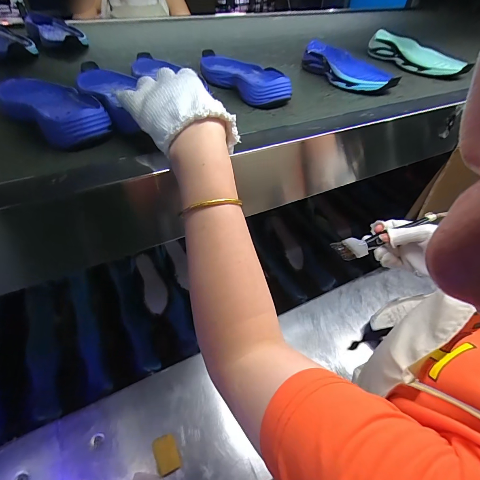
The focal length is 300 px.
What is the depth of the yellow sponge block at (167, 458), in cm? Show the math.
Opposite edges: (162, 435), (171, 473)
Real span ~ 6.2 cm
Span in pixels = sqrt((171 - 162)**2 + (473 - 435)**2) = 39 px
Depth = focal length * real span / span in pixels = 300 * 6.2 / 39 = 47.7 cm
